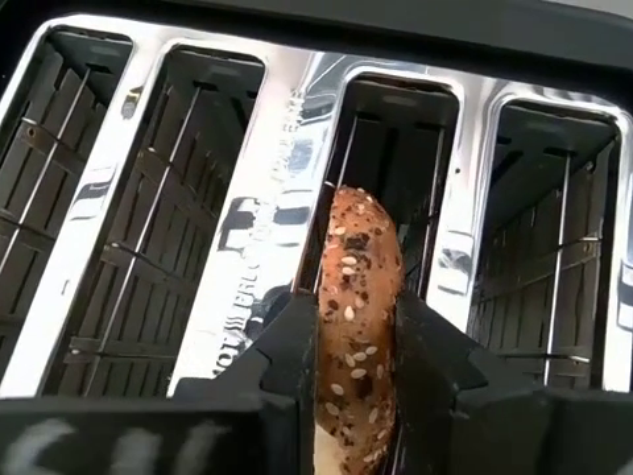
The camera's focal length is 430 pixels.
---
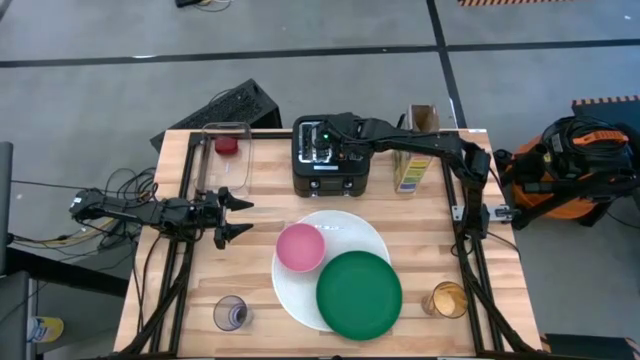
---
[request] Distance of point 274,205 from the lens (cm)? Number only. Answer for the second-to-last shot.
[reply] 12.1
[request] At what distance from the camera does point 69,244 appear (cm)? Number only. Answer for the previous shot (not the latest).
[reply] 12.4
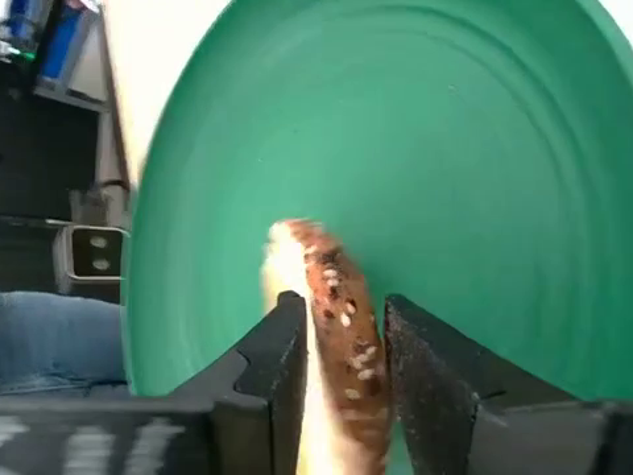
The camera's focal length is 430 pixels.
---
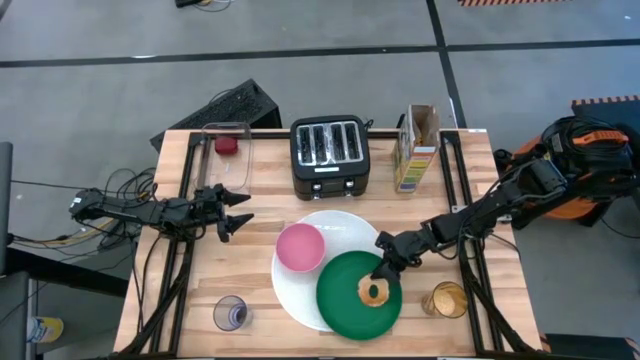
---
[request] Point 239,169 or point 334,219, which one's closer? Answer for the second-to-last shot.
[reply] point 334,219
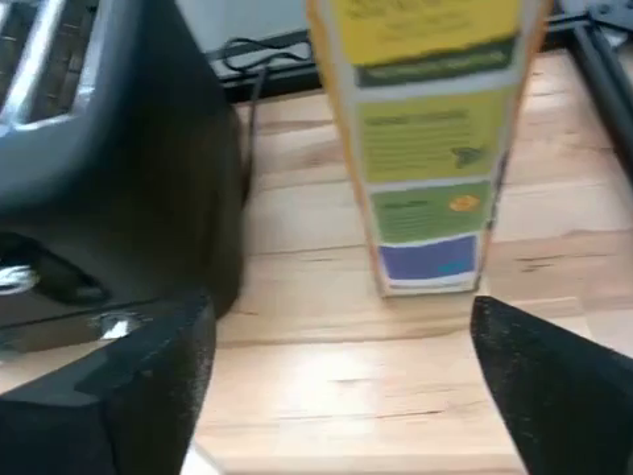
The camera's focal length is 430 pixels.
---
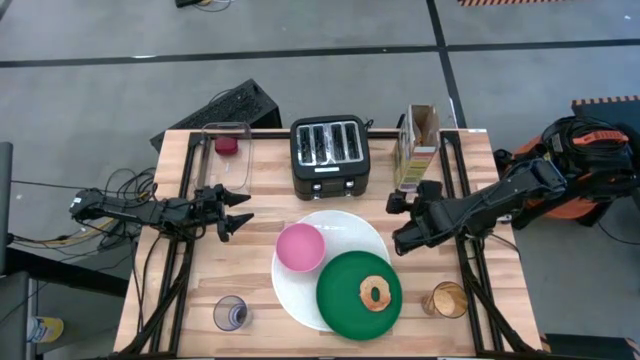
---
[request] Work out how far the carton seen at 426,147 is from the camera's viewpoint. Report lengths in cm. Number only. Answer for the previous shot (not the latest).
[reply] 17.4
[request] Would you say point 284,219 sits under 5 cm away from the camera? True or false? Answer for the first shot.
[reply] False
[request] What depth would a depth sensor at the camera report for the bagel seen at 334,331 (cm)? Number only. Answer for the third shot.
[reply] 9.7
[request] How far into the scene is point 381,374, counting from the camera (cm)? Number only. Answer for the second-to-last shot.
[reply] 29.2
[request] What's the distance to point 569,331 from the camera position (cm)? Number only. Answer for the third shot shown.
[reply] 12.7
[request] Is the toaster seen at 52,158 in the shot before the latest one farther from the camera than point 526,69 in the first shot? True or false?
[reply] True
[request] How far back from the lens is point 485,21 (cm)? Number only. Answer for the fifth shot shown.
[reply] 12.8
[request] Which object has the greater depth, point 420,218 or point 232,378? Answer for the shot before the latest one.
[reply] point 232,378
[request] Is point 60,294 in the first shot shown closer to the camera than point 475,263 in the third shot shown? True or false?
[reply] True
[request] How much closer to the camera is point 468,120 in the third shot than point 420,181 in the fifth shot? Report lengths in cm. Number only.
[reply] 4.1
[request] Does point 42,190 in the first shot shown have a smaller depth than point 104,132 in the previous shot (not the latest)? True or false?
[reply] True
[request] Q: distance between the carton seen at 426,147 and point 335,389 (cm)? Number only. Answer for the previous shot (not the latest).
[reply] 18.4
